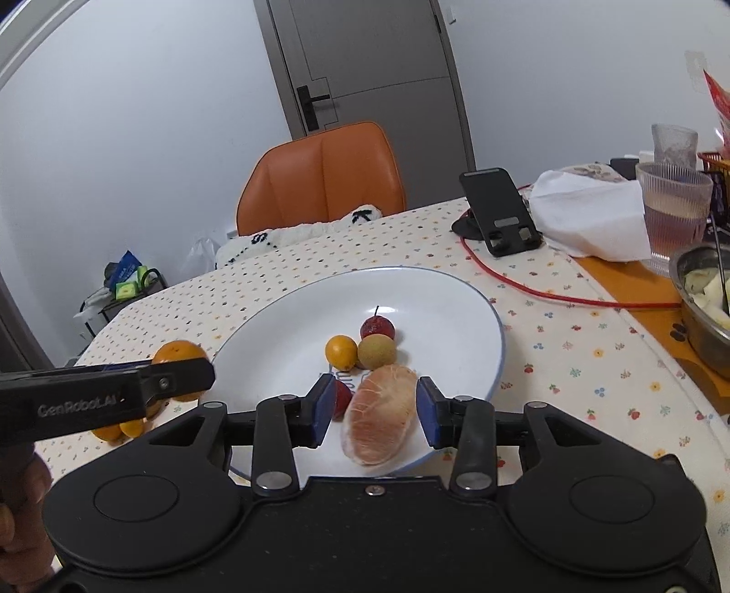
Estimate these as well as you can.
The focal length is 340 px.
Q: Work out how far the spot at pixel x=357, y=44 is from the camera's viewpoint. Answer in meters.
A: about 1.30 meters
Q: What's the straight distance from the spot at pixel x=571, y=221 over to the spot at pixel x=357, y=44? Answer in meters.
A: about 1.56 meters
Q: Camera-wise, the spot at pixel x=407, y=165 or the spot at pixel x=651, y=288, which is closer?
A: the spot at pixel x=651, y=288
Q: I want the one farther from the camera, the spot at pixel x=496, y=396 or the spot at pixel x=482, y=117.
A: the spot at pixel x=482, y=117
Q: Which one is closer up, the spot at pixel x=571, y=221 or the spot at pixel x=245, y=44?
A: the spot at pixel x=571, y=221
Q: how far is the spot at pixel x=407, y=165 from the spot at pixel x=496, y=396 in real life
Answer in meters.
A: about 1.63 meters
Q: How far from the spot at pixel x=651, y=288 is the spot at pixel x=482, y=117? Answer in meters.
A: about 1.44 meters
